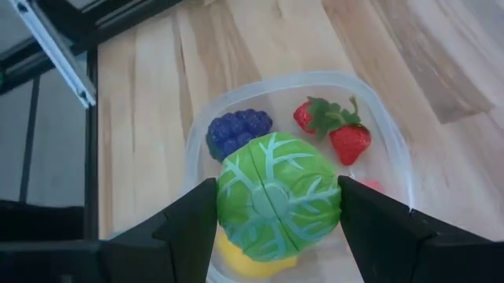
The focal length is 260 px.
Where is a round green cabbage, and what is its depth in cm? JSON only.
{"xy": [279, 193], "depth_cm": 8.8}
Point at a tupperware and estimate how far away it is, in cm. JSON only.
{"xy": [276, 95], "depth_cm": 26.4}
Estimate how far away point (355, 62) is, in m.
0.249
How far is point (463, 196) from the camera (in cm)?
19.0
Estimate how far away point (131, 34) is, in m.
0.375
